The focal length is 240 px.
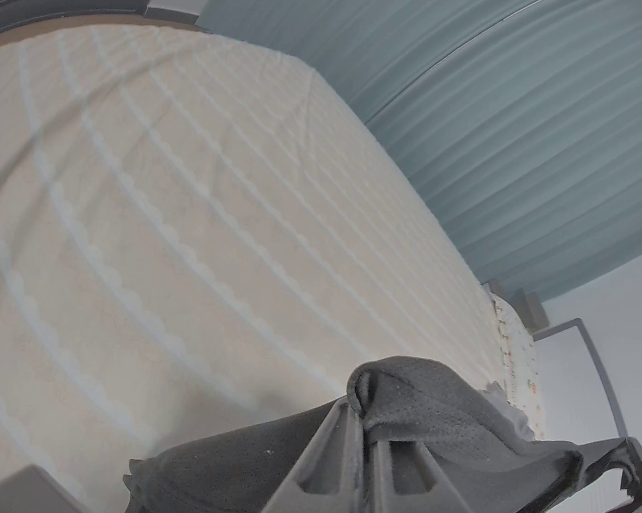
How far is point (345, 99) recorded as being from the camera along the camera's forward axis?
1274 millimetres

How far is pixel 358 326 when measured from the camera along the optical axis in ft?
1.169

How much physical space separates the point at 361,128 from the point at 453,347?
90.1 cm

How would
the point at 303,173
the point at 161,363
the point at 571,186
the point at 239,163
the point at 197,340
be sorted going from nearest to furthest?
the point at 161,363, the point at 197,340, the point at 239,163, the point at 303,173, the point at 571,186

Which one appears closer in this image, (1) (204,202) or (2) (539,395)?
(1) (204,202)

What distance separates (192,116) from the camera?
34.5cm

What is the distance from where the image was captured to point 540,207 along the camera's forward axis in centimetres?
103.1

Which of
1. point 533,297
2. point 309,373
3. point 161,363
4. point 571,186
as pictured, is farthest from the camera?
point 533,297

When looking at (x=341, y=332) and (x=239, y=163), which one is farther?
(x=239, y=163)

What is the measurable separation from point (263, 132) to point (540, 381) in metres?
1.607

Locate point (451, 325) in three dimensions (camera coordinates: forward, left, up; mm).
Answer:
(596, -366, -193)

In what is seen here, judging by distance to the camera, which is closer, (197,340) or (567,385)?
(197,340)

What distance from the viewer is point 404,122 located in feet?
3.948

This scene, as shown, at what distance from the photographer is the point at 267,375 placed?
23.3 cm

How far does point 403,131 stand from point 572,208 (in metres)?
1.119

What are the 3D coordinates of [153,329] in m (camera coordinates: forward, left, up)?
(0.191, 0.152, -0.061)

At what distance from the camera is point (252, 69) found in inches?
22.32

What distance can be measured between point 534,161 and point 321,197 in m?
1.308

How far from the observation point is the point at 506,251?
49.32 inches

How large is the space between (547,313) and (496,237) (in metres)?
0.674

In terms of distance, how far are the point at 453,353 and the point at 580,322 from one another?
1.216 m

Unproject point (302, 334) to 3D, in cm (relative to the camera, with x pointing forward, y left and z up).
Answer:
(28.8, 2.4, -9.5)

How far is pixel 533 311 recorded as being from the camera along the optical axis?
118.0 centimetres
